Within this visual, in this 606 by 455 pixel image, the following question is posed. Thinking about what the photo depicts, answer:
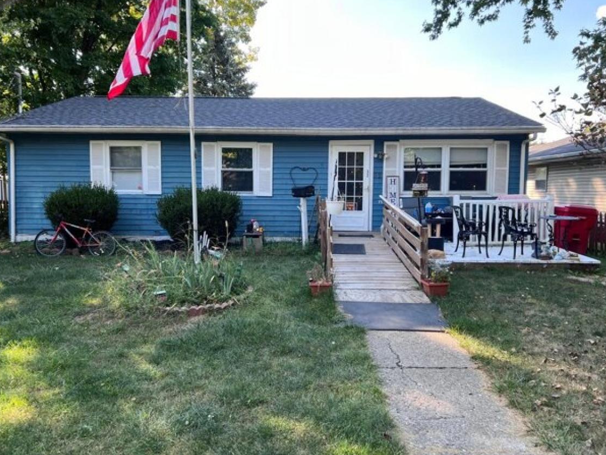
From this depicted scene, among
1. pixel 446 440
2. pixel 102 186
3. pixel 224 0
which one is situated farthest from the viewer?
pixel 224 0

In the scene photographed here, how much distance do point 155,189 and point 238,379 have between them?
23.8 feet

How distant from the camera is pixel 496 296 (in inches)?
210

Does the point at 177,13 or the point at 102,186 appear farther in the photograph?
the point at 102,186

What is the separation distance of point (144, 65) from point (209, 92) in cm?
2069

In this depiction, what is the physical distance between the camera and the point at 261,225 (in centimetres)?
954

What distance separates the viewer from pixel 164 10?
4.82m

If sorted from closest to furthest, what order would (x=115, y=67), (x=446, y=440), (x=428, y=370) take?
(x=446, y=440)
(x=428, y=370)
(x=115, y=67)

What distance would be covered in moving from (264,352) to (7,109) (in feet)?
44.7

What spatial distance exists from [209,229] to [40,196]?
414 cm

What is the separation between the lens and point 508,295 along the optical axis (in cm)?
537

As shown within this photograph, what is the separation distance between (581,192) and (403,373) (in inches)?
499

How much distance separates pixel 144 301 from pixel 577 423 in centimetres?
391

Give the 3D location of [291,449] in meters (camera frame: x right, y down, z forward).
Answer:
(-0.06, 1.18, 2.24)

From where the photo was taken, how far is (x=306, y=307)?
469 centimetres

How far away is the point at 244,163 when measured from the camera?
9498 mm

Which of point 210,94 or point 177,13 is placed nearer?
point 177,13

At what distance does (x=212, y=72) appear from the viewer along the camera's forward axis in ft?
80.2

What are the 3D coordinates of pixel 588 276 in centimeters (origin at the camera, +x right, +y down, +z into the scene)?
(443, 76, 659)

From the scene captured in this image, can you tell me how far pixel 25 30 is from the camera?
10500mm

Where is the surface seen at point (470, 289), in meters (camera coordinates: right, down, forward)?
(2.20, 0.82, 5.57)

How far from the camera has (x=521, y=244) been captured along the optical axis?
7.26 meters

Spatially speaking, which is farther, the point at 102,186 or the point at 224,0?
the point at 224,0
